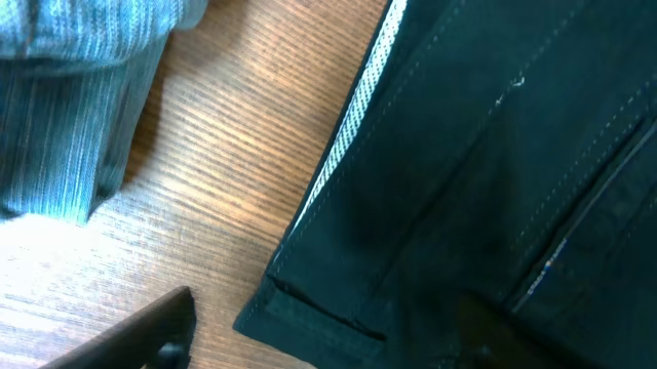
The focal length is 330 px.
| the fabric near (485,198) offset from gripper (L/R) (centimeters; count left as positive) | -6.8 |
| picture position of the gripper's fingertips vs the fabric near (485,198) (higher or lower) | lower |
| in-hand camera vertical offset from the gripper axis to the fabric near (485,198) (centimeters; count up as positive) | 0.5 |
